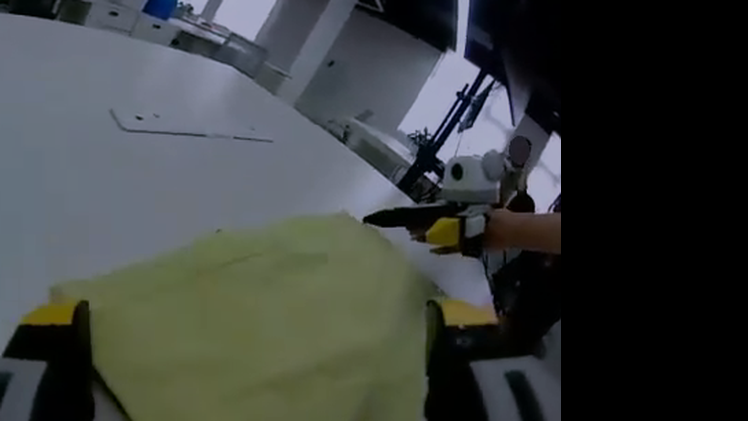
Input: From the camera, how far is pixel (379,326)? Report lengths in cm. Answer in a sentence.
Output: Pixel (379,326) lies at roughly 23.9 cm from the camera.
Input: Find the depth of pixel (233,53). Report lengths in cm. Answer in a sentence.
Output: Pixel (233,53) sits 246.3 cm from the camera.
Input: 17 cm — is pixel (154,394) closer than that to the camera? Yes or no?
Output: yes
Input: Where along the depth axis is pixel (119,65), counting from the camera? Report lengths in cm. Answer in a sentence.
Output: Judging by eye, pixel (119,65) is 42.5 cm from the camera.
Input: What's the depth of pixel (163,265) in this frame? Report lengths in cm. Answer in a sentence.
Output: Along the camera's viewing axis, pixel (163,265) is 16.9 cm out.
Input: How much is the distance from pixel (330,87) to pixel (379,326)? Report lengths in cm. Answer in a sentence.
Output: As the crow flies, pixel (330,87) to pixel (379,326) is 537.0 cm.
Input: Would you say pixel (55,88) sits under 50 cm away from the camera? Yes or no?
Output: yes
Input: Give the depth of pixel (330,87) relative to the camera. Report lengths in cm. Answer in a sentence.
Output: From the viewpoint of this photo, pixel (330,87) is 497.9 cm away.
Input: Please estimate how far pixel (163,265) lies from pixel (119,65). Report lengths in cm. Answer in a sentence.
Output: The straight-line distance between pixel (163,265) and pixel (119,65) is 45.4 cm.
